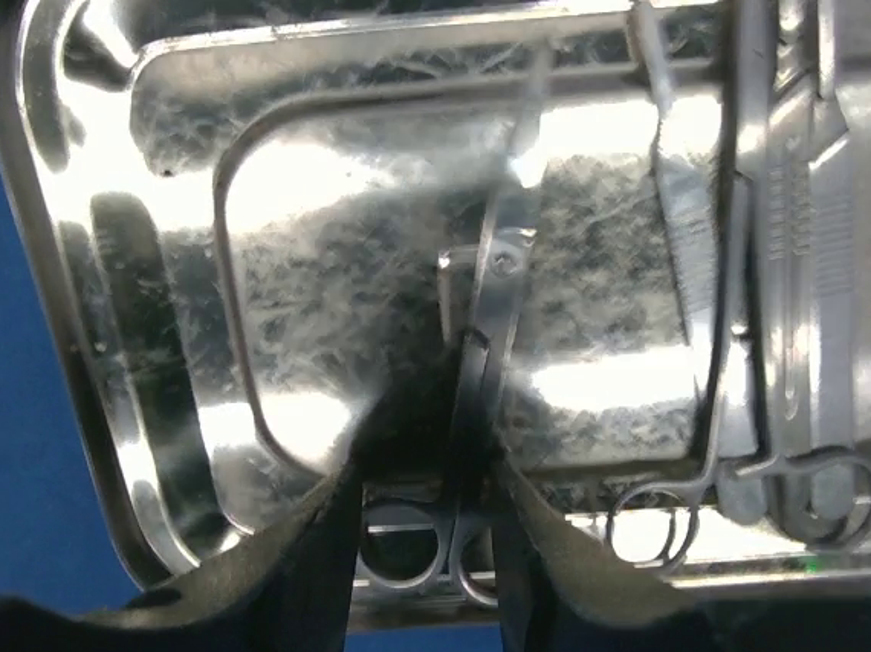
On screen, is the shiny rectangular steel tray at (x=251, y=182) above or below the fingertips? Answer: The shiny rectangular steel tray at (x=251, y=182) appears above the fingertips in the image.
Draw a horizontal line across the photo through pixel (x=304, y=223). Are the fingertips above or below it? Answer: The fingertips appear below pixel (x=304, y=223) in the photo.
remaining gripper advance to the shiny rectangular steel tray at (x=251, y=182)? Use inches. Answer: Around 1.4 in forward.
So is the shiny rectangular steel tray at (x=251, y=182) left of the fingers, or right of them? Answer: It's left for the shiny rectangular steel tray at (x=251, y=182).
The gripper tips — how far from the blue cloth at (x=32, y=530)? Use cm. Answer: The blue cloth at (x=32, y=530) is 10.6 cm away.
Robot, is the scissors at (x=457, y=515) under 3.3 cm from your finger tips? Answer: yes
